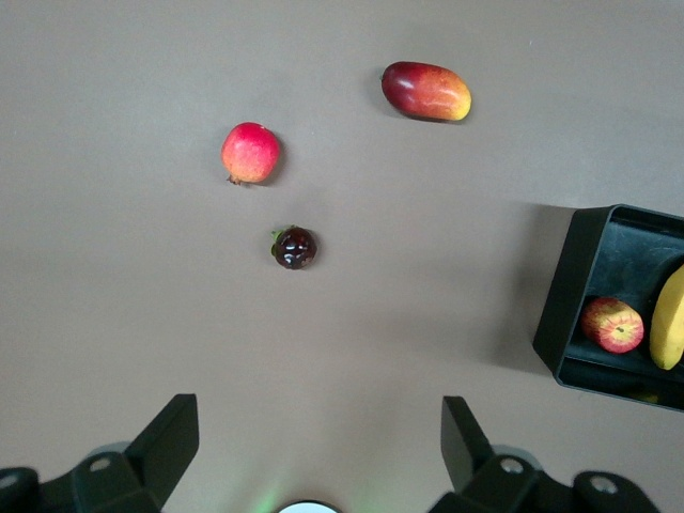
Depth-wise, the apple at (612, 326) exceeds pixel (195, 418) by 407 mm.
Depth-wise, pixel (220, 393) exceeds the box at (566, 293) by 105 mm.
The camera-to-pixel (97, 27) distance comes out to 576 mm.
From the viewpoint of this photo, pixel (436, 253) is 613 mm away.
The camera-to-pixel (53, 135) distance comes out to 605 mm.
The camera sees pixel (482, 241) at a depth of 607 mm.
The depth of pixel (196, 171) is 606 mm.
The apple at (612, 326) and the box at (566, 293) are 75 mm apart.
